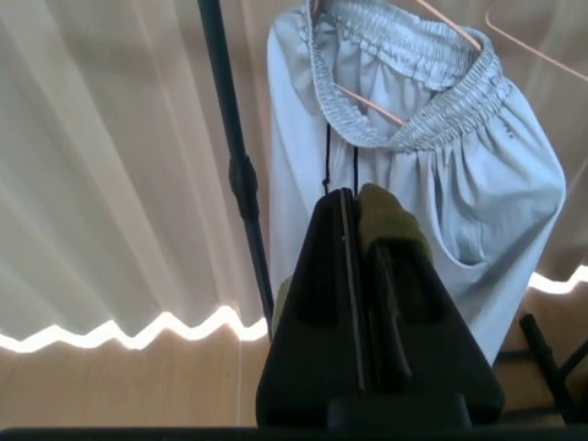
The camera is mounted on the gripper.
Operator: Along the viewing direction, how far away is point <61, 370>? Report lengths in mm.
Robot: around 1190 millimetres
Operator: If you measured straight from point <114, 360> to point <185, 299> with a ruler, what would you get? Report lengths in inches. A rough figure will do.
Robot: around 12 inches
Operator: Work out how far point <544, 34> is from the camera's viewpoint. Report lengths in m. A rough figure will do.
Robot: around 0.62 metres
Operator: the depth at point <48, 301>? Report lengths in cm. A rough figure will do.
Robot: around 109 centimetres
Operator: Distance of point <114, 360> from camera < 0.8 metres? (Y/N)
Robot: N
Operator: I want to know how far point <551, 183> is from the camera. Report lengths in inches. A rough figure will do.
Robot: around 12 inches
